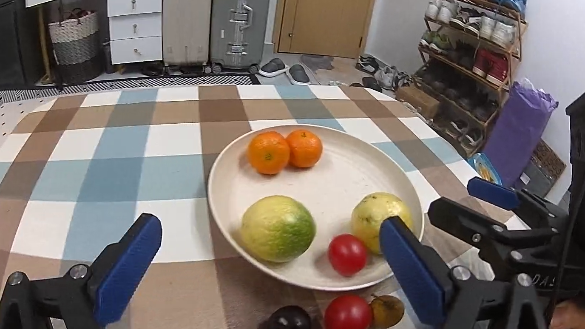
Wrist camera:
> Interpolating halfway from the green-yellow fruit at pixel x=278, y=228 toward the yellow fruit at pixel x=375, y=214, is the new point to the right or left of where you started?
Right.
> A mislabeled point sits on the yellow fruit at pixel x=375, y=214 although it was supposed to mark the green-yellow fruit at pixel x=278, y=228. Is the mistake an offset to the right or left?
Right.
